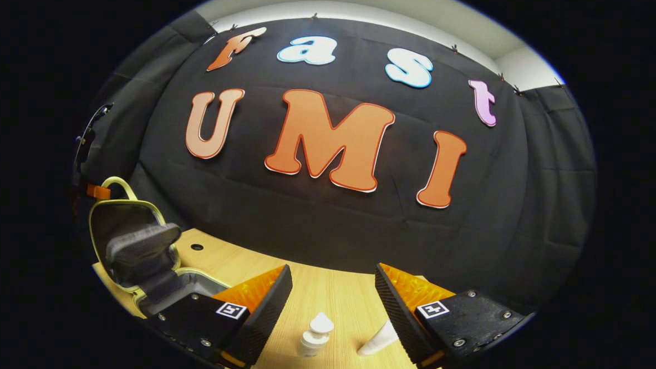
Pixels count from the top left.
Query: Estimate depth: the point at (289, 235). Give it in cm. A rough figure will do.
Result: 60 cm
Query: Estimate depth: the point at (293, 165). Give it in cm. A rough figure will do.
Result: 54 cm
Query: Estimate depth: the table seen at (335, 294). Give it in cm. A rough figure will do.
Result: 47 cm
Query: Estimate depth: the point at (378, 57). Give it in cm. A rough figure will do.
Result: 48 cm
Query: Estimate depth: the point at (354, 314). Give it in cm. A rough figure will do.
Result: 38 cm
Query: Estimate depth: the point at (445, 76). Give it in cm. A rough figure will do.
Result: 47 cm
